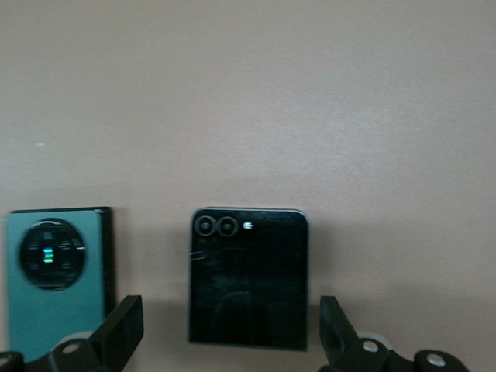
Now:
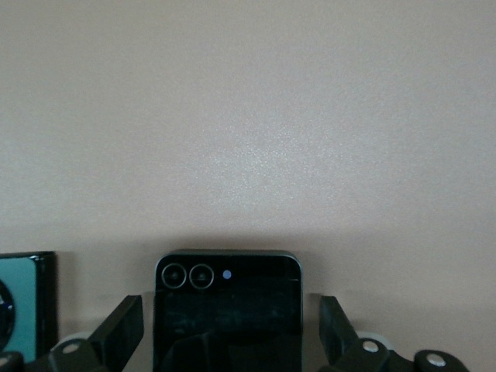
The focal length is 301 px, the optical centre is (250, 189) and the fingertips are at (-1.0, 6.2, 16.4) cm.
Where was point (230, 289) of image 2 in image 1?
[251, 238]
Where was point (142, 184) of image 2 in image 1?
[178, 153]
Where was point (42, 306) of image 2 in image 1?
[105, 250]
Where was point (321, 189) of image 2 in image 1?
[329, 157]
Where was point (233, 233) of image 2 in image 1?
[253, 195]
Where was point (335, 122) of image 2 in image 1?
[343, 99]
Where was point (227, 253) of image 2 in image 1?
[248, 209]
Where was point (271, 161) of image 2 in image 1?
[286, 133]
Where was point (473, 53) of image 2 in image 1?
[474, 32]
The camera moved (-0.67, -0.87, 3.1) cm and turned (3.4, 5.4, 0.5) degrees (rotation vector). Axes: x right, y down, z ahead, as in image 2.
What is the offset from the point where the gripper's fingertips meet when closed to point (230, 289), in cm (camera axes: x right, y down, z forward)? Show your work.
Match in image 1: (251, 238)
Lens distortion: small
With the camera's turn undone = (251, 238) rotated by (-3.4, -5.4, -0.5) degrees = (223, 257)
Shift in y = 257 − 289 = -32 px
Pixels from centre = 257 − 189 = 68 px
Depth = (focal length × move down − pixels from centre × move ahead) / shift = (301 × (-0.87) − 68 × 3.1) / (-32) = (-261.87 − 210.8) / (-32) = -472.67 / (-32) = 14.8 cm
Right of the camera = (x − centre x) × depth / focal length = (230 − 250) × 14.8 / 301 = -1.0 cm
Down from the camera = (y − centre y) × depth / focal length = (289 − 189) × 14.8 / 301 = 4.9 cm
From the fingertips = (right, down, depth) − fingertips = (-1.0, 4.9, 14.8) − (-1.0, 6.2, 16.4) = (0.0, -1.3, -1.6) cm
Would the fingertips close on that exact spot? maybe
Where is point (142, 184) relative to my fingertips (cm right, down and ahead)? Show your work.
Match in image 1: (178, 153)
Lens distortion: small
With the camera's turn undone = (178, 153) rotated by (-3.4, -5.4, -0.5) degrees = (147, 171)
Shift in y = 171 − 184 = -13 px
Pixels from centre = 171 − 189 = -18 px
Depth = (focal length × move down − pixels from centre × move ahead) / shift = (301 × (-0.87) − (-18) × 3.1) / (-13) = (-261.87 − (-55.8)) / (-13) = -206.07 / (-13) = 15.9 cm
Right of the camera = (x − centre x) × depth / focal length = (142 − 250) × 15.9 / 301 = -5.7 cm
Down from the camera = (y − centre y) × depth / focal length = (184 − 189) × 15.9 / 301 = -0.3 cm
From the fingertips = (right, down, depth) − fingertips = (-5.7, -0.3, 15.9) − (-1.0, 6.2, 16.4) = (-4.7, -6.5, -0.5) cm
Would the fingertips close on that exact spot? no
